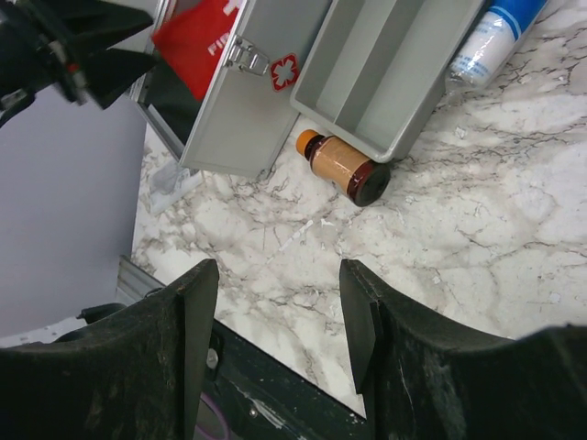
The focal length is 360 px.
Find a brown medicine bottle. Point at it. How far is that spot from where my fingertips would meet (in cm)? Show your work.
Where the fingertips would meet: pixel (278, 266), depth ≈ 14.9 cm
Brown medicine bottle: pixel (361, 178), depth ≈ 30.8 cm
Ahead = object depth - fingertip depth = 30.8 - 14.9 = 15.9 cm
Right of the fingertips ≈ 6.4 cm
Down from the fingertips ≈ -5.5 cm
Straight-line distance = √(ahead² + right² + down²) = √(15.9² + 6.4² + (-5.5)²) = 18.0 cm
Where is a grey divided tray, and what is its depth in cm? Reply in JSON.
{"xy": [370, 84], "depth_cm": 33.8}
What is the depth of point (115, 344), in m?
0.066
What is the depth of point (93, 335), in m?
0.073
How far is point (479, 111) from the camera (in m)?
0.284
